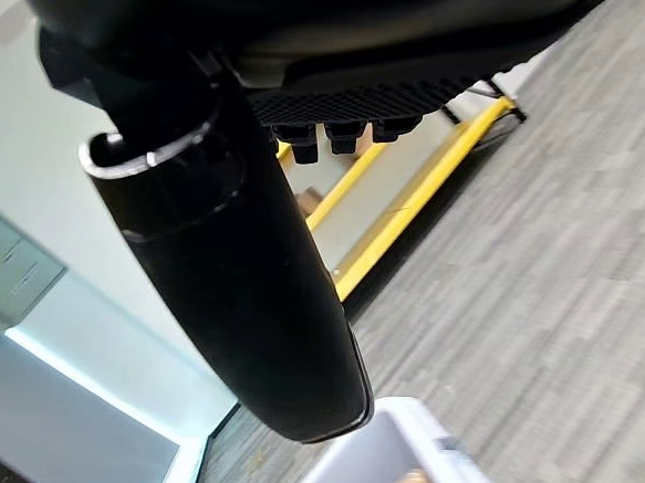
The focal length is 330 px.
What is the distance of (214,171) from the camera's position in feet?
0.202

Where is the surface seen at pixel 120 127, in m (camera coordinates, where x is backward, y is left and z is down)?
(-0.061, 0.037, -0.021)

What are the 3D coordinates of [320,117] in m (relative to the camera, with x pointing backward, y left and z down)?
(-0.090, 0.001, -0.033)

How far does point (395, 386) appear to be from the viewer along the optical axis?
1152 mm

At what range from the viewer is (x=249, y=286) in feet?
0.219

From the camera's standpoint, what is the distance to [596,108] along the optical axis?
136.7 cm

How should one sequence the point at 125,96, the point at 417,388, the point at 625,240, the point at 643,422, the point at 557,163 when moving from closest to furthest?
the point at 125,96, the point at 643,422, the point at 625,240, the point at 417,388, the point at 557,163

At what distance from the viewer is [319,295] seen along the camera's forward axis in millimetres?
74

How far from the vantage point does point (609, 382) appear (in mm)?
638

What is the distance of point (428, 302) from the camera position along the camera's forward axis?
136.7 centimetres

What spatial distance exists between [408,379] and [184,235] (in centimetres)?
119.9

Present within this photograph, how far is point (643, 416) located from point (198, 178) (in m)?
0.800

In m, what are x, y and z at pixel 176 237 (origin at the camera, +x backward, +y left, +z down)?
(-0.062, 0.028, -0.001)

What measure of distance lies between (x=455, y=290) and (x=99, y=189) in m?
1.354

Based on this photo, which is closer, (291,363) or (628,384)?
(291,363)

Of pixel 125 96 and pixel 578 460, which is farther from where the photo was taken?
pixel 578 460

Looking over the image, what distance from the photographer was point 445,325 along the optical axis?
1.171m

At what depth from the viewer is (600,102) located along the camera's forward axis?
138.4cm

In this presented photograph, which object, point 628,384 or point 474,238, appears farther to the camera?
point 474,238

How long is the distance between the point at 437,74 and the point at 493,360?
997mm

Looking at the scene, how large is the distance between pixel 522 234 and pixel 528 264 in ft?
0.580

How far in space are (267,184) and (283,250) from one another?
1.4 cm

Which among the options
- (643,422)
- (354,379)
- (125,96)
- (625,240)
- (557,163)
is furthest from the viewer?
(557,163)
